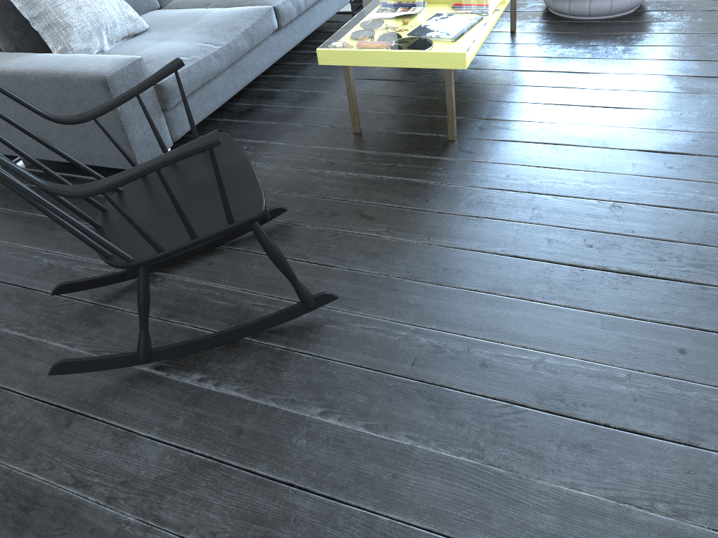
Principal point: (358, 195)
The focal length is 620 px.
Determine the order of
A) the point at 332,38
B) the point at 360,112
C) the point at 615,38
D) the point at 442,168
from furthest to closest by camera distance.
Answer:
the point at 332,38
the point at 615,38
the point at 360,112
the point at 442,168

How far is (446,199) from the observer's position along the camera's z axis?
7.07 feet

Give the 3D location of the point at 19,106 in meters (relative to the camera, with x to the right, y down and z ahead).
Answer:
(-1.39, -0.36, 2.52)

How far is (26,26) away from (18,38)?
7cm

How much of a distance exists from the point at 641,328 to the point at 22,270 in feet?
6.43

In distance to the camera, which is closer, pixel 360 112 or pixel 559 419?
pixel 559 419

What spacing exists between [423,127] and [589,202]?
823mm

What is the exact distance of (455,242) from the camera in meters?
1.95

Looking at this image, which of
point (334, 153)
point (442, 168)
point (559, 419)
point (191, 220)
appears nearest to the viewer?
point (559, 419)

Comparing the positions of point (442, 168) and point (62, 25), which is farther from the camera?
point (62, 25)

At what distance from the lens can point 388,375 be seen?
5.07ft

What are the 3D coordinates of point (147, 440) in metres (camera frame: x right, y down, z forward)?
(-0.51, 0.59, 1.48)

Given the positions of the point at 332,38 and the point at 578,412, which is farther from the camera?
the point at 332,38

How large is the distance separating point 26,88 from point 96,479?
165 cm

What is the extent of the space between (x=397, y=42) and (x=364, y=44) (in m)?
0.61

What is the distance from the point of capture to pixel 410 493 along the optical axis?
4.20ft

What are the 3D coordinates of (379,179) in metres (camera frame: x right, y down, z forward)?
(0.08, -0.06, 2.32)

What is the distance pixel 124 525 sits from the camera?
131 centimetres

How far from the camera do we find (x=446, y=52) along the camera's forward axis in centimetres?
222

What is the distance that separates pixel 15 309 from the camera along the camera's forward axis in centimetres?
196

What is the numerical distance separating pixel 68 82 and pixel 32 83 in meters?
0.19

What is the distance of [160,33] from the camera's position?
2.96 m

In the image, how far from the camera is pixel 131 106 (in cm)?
237
